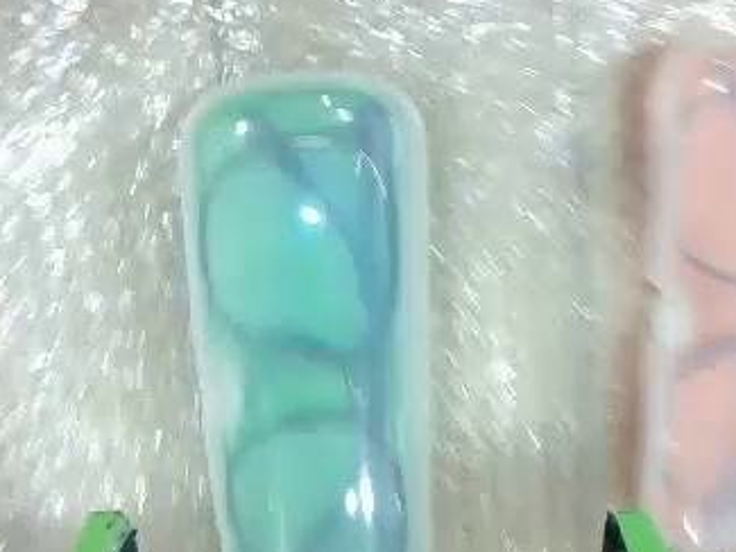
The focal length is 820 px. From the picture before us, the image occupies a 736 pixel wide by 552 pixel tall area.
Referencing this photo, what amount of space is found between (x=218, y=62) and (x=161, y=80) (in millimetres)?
15

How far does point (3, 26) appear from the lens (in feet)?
0.620

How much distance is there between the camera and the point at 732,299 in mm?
212

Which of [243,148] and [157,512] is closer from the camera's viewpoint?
[243,148]

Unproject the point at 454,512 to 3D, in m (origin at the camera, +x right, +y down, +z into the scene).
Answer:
(0.025, 0.071, 0.236)

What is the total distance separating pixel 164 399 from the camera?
0.219 metres

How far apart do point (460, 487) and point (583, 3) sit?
0.466 ft

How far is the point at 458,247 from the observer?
0.218 m

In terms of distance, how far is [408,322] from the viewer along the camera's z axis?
215 millimetres

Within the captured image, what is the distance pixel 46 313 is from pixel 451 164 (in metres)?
0.116

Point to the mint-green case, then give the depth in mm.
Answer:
[309,358], 202 mm

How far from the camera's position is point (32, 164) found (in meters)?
0.201

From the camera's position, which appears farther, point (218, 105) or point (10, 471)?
point (10, 471)

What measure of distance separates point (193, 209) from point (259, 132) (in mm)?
26

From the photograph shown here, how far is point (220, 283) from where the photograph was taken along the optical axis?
0.200 m

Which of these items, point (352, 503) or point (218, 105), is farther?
point (352, 503)

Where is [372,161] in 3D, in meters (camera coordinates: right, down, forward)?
(0.001, -0.028, 0.199)

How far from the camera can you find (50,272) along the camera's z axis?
20.8cm
